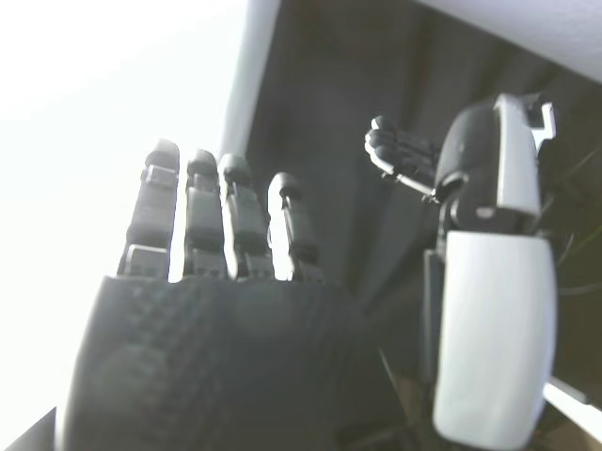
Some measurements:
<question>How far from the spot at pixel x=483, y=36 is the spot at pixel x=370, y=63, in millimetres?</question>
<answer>The distance is about 259 mm.</answer>
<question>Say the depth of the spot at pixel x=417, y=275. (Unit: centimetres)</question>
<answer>The spot at pixel x=417, y=275 sits about 103.5 cm away.</answer>
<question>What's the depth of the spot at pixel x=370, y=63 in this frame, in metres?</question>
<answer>Around 0.774 m.</answer>
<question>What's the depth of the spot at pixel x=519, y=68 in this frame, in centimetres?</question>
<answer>Approximately 70.3 cm.</answer>
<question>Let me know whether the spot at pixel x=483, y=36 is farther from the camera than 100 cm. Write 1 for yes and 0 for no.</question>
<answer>0</answer>
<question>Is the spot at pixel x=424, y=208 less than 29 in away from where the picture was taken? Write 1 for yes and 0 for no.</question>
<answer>0</answer>
